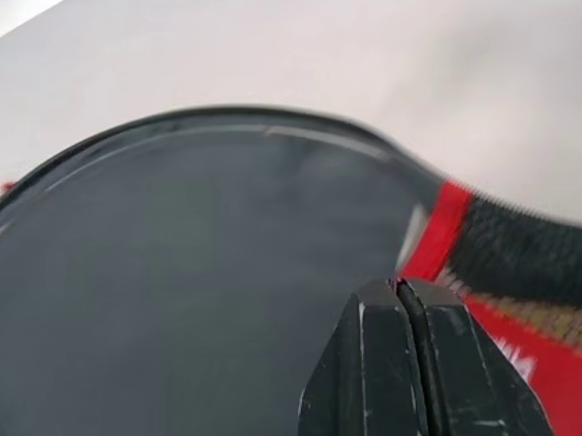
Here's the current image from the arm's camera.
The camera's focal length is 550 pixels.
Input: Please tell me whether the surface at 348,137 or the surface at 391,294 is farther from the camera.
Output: the surface at 348,137
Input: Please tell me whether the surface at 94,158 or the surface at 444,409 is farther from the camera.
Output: the surface at 94,158
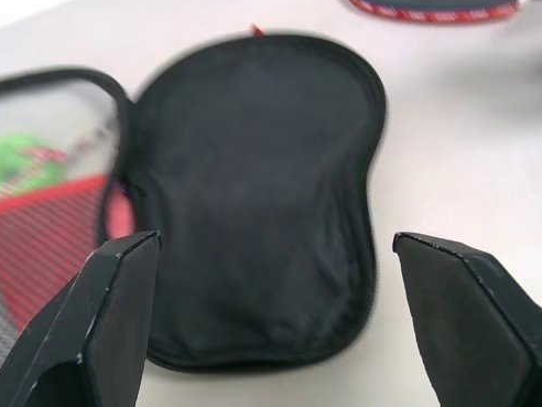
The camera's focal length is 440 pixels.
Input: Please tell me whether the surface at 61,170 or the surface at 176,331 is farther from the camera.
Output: the surface at 61,170
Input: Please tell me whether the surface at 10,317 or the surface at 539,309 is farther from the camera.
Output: the surface at 10,317
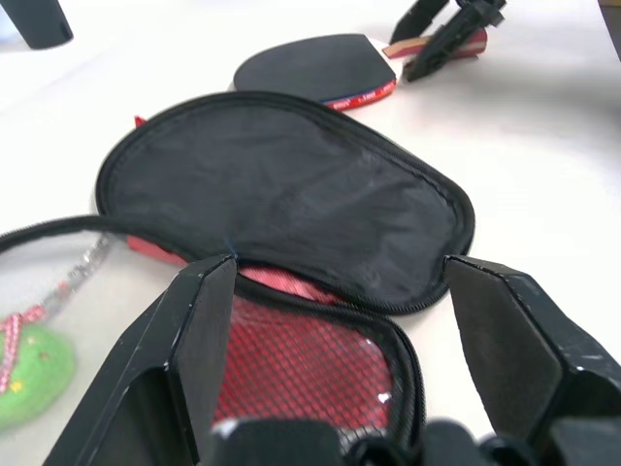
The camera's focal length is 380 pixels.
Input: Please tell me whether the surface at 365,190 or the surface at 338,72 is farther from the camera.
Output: the surface at 338,72
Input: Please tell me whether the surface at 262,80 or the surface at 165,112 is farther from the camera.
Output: the surface at 262,80
